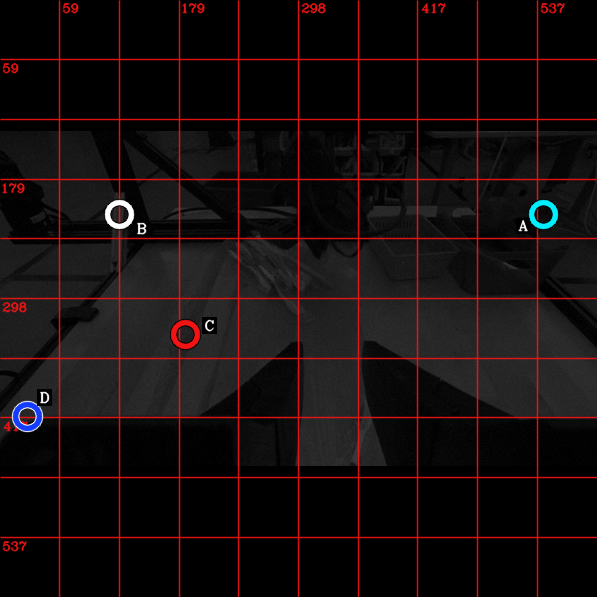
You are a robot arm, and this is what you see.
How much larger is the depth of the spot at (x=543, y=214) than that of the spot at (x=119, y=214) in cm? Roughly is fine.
209 centimetres
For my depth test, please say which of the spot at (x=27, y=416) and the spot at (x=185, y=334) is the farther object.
the spot at (x=185, y=334)
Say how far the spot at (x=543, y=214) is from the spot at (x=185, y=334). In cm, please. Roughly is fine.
331 centimetres
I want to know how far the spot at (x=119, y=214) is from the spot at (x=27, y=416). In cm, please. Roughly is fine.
38 centimetres
